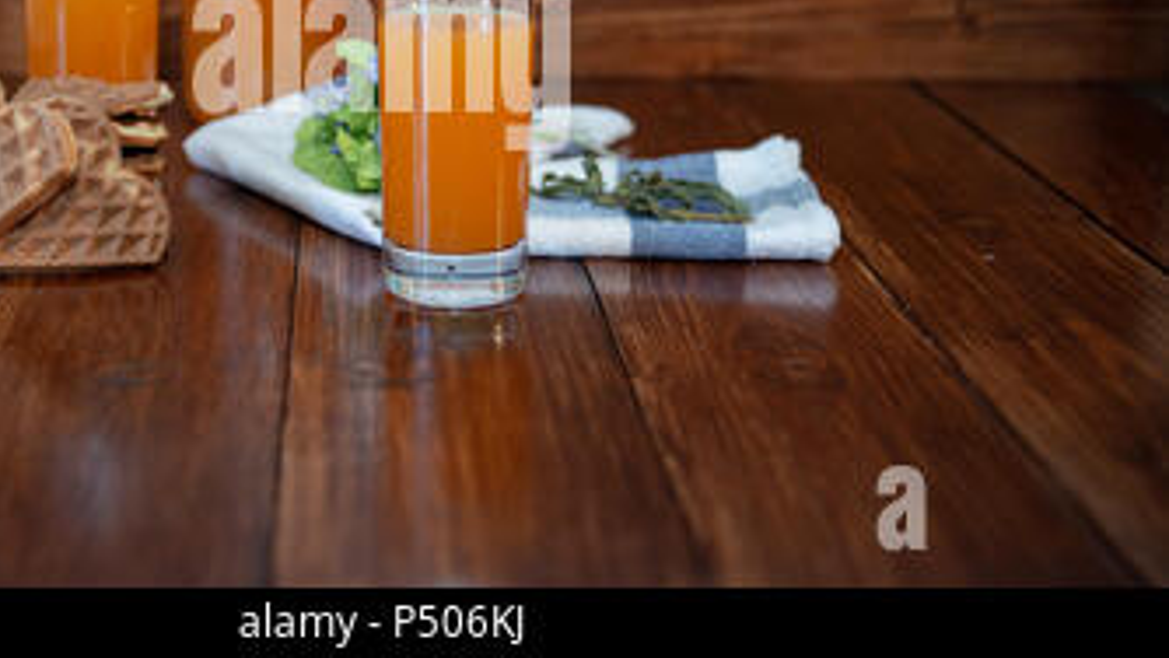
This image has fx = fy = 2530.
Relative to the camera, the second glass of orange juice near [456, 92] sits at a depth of 36.1 inches.
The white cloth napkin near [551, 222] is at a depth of 38.8 inches.
